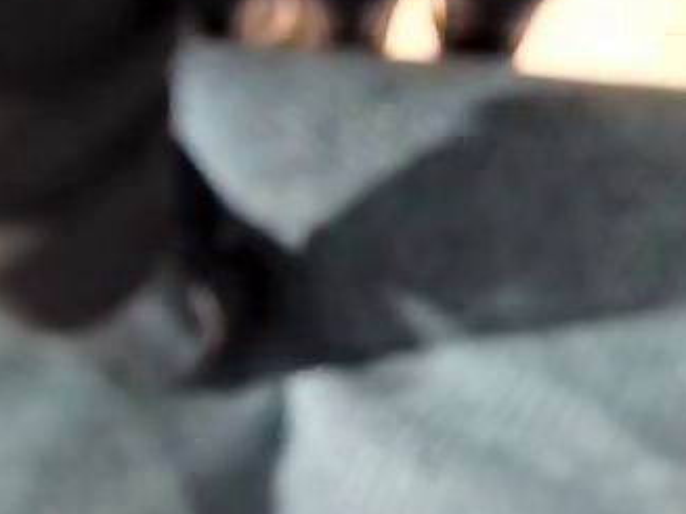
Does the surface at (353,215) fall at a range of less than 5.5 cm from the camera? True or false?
false

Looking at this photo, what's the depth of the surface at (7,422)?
The camera is 8.1 cm from the surface at (7,422).

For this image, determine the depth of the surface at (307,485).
The surface at (307,485) sits about 9.0 cm away.

